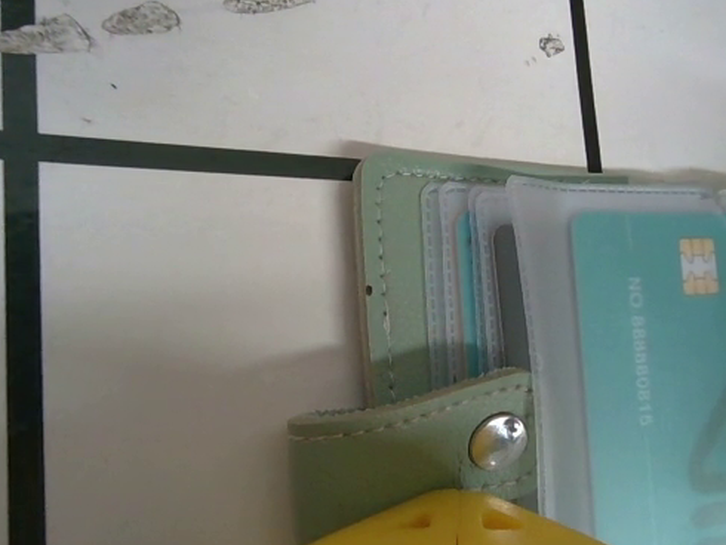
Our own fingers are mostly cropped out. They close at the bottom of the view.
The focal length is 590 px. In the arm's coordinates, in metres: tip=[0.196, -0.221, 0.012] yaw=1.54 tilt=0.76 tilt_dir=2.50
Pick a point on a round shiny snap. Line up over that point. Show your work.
Round shiny snap: at (497, 439)
Going straight down, the gripper lands at: (439, 513)
Gap right in the picture ≈ 0.003 m
Gap up in the picture ≈ 0.013 m
Picture right, in the arm's axes = (cos(yaw), sin(yaw)) = (cos(1.54), sin(1.54)) = (0.031, 1.000)
Picture up, in the arm's axes = (-sin(yaw), cos(yaw)) = (-1.000, 0.031)
Move = gap right × picture right + gap up × picture up = 0.003 × (0.031, 1.000) + 0.013 × (-1.000, 0.031) = (-0.013, 0.003) m
Goal = tip + move = (0.196, -0.221) + (-0.013, 0.003) = (0.183, -0.218) m
Distance to move = √((-0.013)² + 0.003²) = 0.013 m
Lined up before the move (within 0.02 m)? 0.013 < 0.02, so yes
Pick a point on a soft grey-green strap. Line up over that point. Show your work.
Soft grey-green strap: at (406, 436)
Going straight down, the gripper lands at: (439, 513)
Gap right in the picture ≈ -0.011 m
Gap up in the picture ≈ 0.015 m
Picture right, in the arm's axes = (cos(yaw), sin(yaw)) = (cos(1.54), sin(1.54)) = (0.031, 1.000)
Picture up, in the arm's axes = (-sin(yaw), cos(yaw)) = (-1.000, 0.031)
Move = gap right × picture right + gap up × picture up = -0.011 × (0.031, 1.000) + 0.015 × (-1.000, 0.031) = (-0.015, -0.011) m
Goal = tip + move = (0.196, -0.221) + (-0.015, -0.011) = (0.181, -0.232) m
Distance to move = √((-0.015)² + (-0.011)²) = 0.019 m
Lined up before the move (within 0.02 m)? 0.019 < 0.02, so yes
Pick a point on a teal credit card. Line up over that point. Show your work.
Teal credit card: at (674, 379)
Going straight down, the gripper lands at: (439, 513)
Gap right in the picture ≈ 0.041 m
Gap up in the picture ≈ 0.022 m
Picture right, in the arm's axes = (cos(yaw), sin(yaw)) = (cos(1.54), sin(1.54)) = (0.031, 1.000)
Picture up, in the arm's axes = (-sin(yaw), cos(yaw)) = (-1.000, 0.031)
Move = gap right × picture right + gap up × picture up = 0.041 × (0.031, 1.000) + 0.022 × (-1.000, 0.031) = (-0.021, 0.042) m
Goal = tip + move = (0.196, -0.221) + (-0.021, 0.042) = (0.175, -0.179) m
Distance to move = √((-0.021)² + 0.042²) = 0.047 m
Lined up before the move (within 0.02 m)? 0.047 ≥ 0.02, so no
